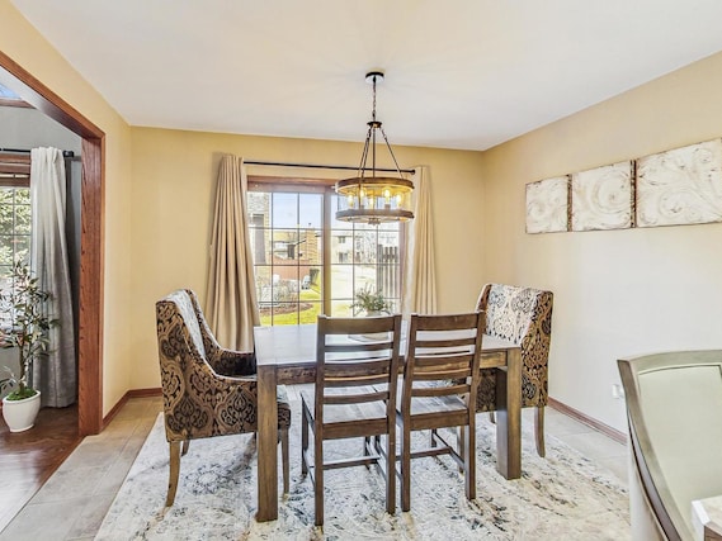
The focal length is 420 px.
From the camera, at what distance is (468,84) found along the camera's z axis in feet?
9.51

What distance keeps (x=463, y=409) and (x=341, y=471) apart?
2.95 ft

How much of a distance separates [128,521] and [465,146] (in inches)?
166

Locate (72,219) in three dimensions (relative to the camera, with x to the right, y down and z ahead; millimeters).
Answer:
(-2488, -439, 3663)

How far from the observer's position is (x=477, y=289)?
15.5ft

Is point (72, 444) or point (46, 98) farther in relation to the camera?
point (72, 444)

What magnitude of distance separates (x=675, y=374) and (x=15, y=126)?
4.70m

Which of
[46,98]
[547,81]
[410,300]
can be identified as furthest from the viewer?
[410,300]

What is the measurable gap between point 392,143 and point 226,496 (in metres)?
3.48

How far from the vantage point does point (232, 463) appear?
108 inches

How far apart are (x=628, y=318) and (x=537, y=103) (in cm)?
176

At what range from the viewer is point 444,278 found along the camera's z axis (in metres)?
4.63

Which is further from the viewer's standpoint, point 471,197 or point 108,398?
point 471,197

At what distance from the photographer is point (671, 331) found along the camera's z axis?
2.69 metres

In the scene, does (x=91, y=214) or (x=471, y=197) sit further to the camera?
(x=471, y=197)

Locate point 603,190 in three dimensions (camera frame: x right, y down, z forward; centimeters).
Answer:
(183, -60, 314)

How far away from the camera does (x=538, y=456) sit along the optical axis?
278cm

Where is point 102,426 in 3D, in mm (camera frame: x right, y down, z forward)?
(-1952, 1178, 3196)

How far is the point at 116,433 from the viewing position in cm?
315

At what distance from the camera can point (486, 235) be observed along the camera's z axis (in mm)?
4715

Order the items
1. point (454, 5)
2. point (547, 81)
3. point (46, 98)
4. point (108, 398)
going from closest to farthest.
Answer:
point (454, 5) → point (46, 98) → point (547, 81) → point (108, 398)

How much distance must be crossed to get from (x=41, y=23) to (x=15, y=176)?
6.34 ft

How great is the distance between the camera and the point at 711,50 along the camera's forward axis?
2393 mm
